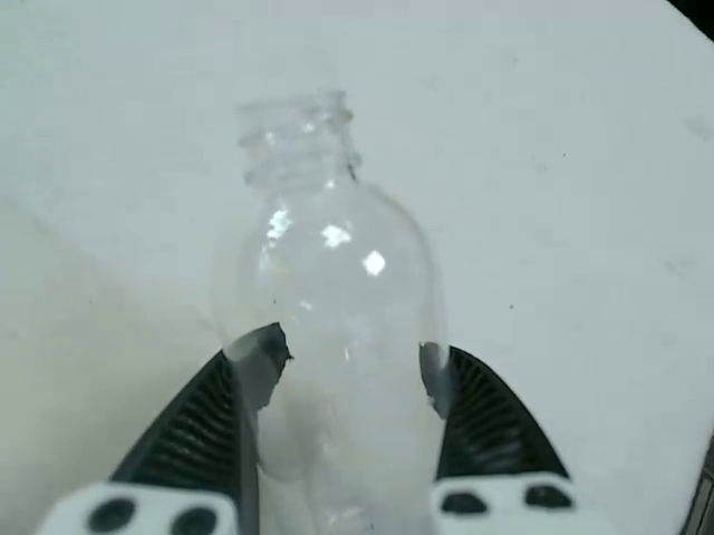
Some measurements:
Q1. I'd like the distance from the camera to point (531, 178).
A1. 20.4 cm.

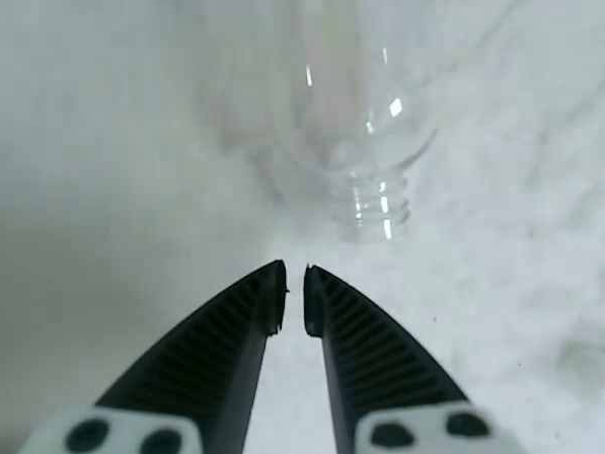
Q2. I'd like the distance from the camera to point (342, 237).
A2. 15.0 cm.

